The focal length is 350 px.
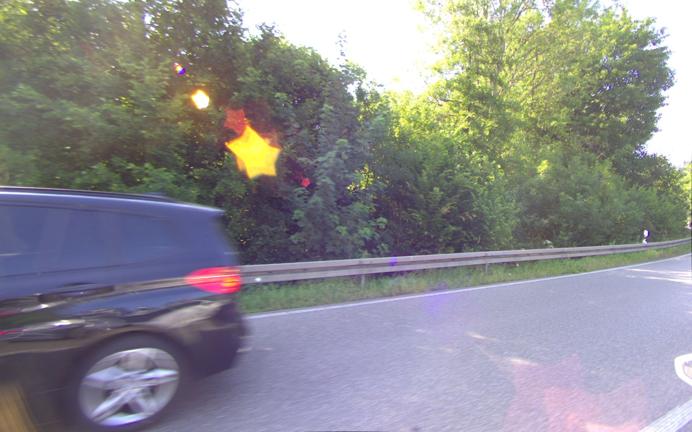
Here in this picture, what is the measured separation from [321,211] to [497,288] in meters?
4.21

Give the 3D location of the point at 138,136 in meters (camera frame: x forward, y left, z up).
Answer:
(7.30, 4.33, 1.62)

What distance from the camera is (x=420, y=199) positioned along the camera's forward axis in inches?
434

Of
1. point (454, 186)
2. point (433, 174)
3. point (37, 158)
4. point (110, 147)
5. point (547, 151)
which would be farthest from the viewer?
point (547, 151)

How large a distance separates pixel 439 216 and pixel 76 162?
1014 centimetres

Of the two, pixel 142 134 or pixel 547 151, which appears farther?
pixel 547 151

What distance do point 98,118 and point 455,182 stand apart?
9338mm

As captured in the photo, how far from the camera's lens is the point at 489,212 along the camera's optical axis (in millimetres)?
11025

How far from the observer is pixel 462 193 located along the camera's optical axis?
1163 cm

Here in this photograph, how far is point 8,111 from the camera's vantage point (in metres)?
6.25

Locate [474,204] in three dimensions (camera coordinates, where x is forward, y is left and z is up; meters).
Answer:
(12.33, -4.39, 0.48)

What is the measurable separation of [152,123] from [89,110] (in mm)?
1108

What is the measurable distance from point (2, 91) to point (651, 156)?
3852 centimetres

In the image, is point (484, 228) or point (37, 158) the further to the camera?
point (484, 228)

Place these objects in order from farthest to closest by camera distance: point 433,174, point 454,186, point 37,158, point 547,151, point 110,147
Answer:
point 547,151, point 433,174, point 454,186, point 110,147, point 37,158

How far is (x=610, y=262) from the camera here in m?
12.5

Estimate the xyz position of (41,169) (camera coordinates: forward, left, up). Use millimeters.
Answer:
(6700, 5794, 891)

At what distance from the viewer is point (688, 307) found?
6187 mm

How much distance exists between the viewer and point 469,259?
9029 millimetres

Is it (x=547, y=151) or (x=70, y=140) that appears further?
(x=547, y=151)

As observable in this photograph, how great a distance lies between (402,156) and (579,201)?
11324 millimetres

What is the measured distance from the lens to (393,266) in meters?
7.65

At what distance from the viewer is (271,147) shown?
355 inches
